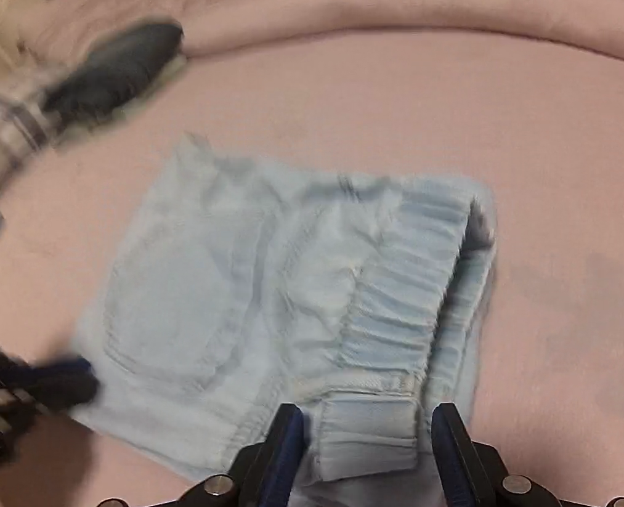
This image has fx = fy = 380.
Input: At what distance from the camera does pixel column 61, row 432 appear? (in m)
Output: 0.180 m
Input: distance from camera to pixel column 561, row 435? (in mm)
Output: 116 mm
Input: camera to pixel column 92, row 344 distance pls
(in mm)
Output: 213 mm
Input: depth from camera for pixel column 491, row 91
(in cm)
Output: 30.6 cm
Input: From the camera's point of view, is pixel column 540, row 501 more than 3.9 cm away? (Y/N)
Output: Y
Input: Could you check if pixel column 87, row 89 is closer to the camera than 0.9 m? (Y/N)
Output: Y
